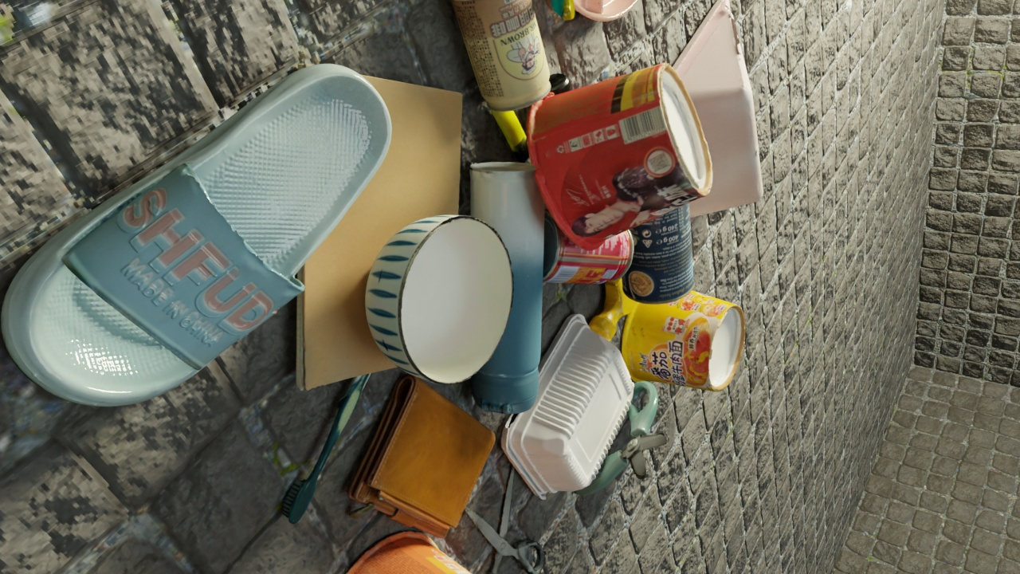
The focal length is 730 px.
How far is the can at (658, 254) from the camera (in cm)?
74.8
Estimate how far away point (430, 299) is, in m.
0.48
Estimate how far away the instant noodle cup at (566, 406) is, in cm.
77.0
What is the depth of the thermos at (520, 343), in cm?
63.0
